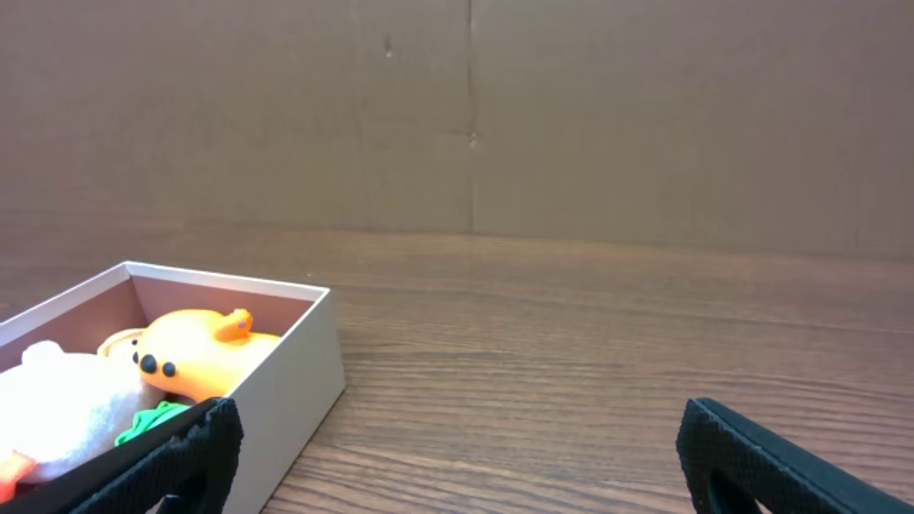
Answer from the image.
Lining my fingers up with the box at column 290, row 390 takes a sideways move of 0.103 m to the left.
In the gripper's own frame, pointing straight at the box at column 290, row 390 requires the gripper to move down.
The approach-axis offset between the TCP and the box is 0.156 m.
